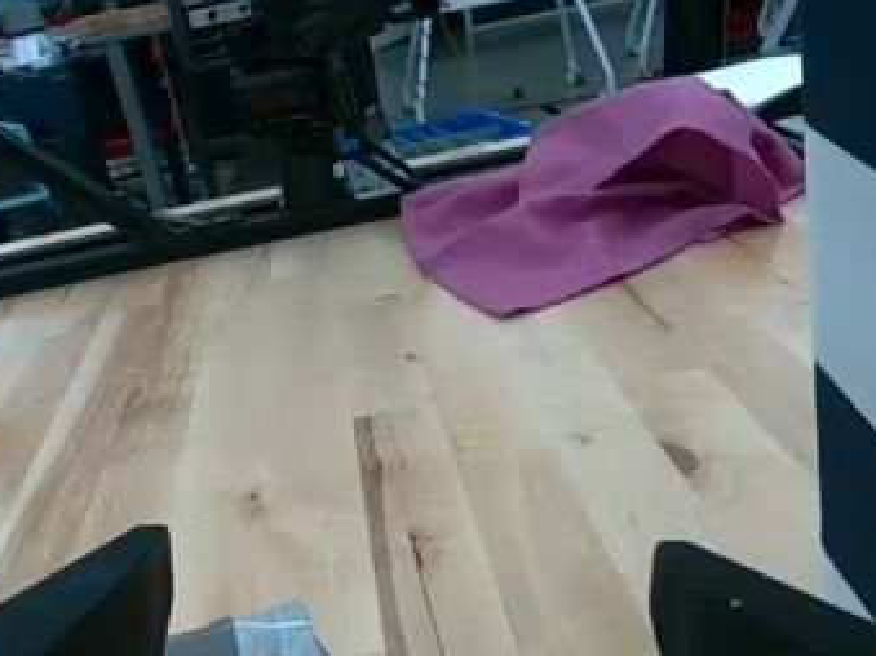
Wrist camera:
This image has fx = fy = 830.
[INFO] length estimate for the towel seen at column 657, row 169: 23.2 centimetres
